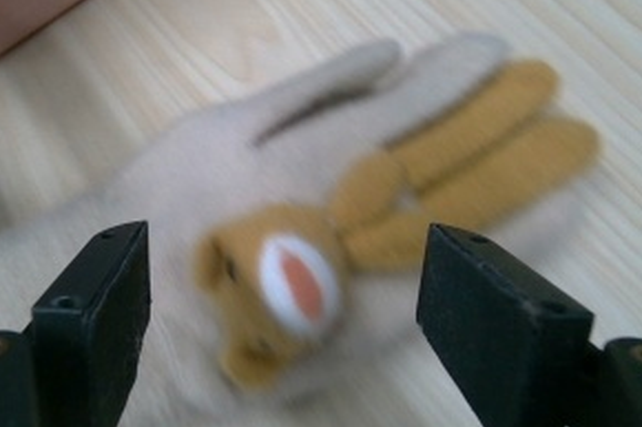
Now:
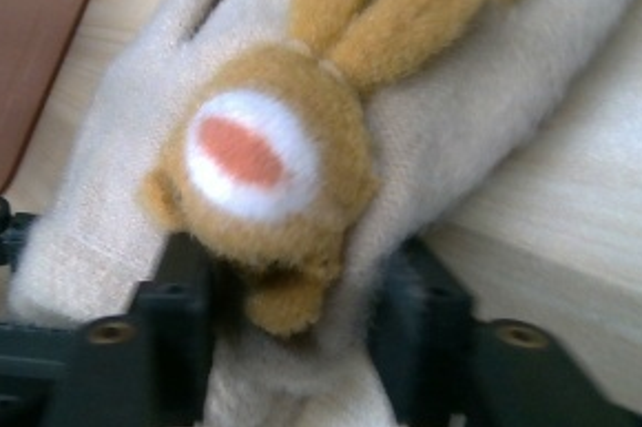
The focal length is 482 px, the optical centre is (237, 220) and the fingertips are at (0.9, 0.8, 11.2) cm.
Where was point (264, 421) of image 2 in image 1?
[175, 416]
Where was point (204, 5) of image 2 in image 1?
[278, 124]
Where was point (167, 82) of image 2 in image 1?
[229, 170]
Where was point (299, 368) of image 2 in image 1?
[226, 398]
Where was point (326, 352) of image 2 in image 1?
[245, 398]
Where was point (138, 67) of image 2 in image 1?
[211, 140]
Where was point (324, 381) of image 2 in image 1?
[236, 415]
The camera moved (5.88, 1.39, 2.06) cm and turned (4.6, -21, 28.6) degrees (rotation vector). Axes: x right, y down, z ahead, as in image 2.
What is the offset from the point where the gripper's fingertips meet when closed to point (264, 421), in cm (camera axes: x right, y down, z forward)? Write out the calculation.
Same point in image 1: (175, 416)
Lens distortion: small
Corrected for the turn = (175, 416) rotated by (-4.6, 21, -28.6) degrees = (472, 435)
Disparity in x = 472 - 264 = 208 px
Pixels from centre = 472 - 237 = 235 px
Depth = (focal length * move right - pixels from centre * move ahead) / disparity = (482 * 5.88 - 235 * 2.06) / 208 = (2834.16 - 484.1) / 208 = 2350.06 / 208 = 11.3 cm
Right of the camera = (x - centre x) * depth / focal length = (264 - 237) * 11.3 / 482 = 0.6 cm
Down from the camera = (y - centre y) * depth / focal length = (421 - 220) * 11.3 / 482 = 4.7 cm
Offset = (right, down, depth) - fingertips = (0.6, 4.7, 11.3) - (0.9, 0.8, 11.2) = (-0.3, 3.9, 0.1) cm
Would closing now pinch that exact spot? no
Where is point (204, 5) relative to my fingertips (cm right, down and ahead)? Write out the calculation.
Same point in image 1: (278, 124)
Lens distortion: small
Corrected for the turn = (278, 124) rotated by (-4.6, 21, -28.6) degrees = (413, 102)
Disparity in x = 413 - 204 = 209 px
Pixels from centre = 413 - 237 = 176 px
Depth = (focal length * move right - pixels from centre * move ahead) / disparity = (482 * 5.88 - 176 * 2.06) / 209 = (2834.16 - 362.56) / 209 = 2471.6 / 209 = 11.8 cm
Right of the camera = (x - centre x) * depth / focal length = (204 - 237) * 11.8 / 482 = -0.8 cm
Down from the camera = (y - centre y) * depth / focal length = (5 - 220) * 11.8 / 482 = -5.3 cm
Offset = (right, down, depth) - fingertips = (-0.8, -5.3, 11.8) - (0.9, 0.8, 11.2) = (-1.7, -6.1, 0.6) cm
Would closing now pinch that exact spot? no
